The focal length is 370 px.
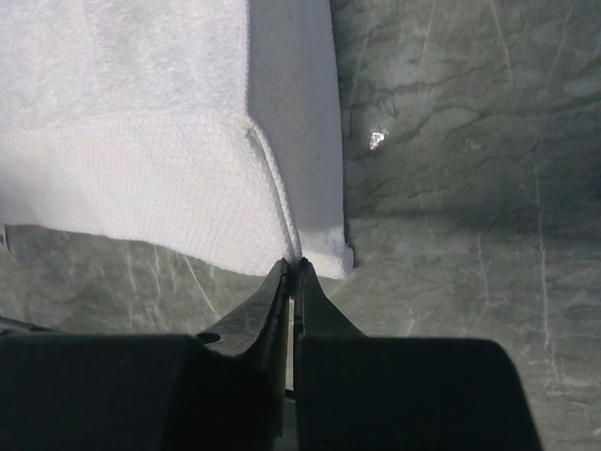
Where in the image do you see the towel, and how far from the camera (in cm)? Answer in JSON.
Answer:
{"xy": [141, 112], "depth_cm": 18.1}

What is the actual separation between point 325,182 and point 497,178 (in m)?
0.07

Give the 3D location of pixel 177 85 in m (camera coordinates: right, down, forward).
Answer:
(-0.058, -0.061, 0.164)

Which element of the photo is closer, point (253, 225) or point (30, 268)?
point (253, 225)

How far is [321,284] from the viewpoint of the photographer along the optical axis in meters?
0.21

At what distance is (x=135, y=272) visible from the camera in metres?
0.29

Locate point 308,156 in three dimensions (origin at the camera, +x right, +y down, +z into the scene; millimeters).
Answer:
(0, -28, 154)

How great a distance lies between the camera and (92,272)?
32.1 cm

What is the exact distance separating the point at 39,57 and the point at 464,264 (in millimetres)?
245

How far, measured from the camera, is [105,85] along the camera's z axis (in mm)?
186

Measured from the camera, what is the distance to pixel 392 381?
3.1 centimetres

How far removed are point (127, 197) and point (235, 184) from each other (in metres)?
0.09

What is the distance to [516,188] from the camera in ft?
0.46

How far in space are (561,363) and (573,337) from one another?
0.055 ft

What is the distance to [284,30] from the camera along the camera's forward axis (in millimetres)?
134

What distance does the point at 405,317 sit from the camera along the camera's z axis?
19.5cm

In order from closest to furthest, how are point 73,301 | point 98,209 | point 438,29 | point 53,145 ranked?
1. point 438,29
2. point 53,145
3. point 98,209
4. point 73,301

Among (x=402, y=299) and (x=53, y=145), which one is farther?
(x=53, y=145)
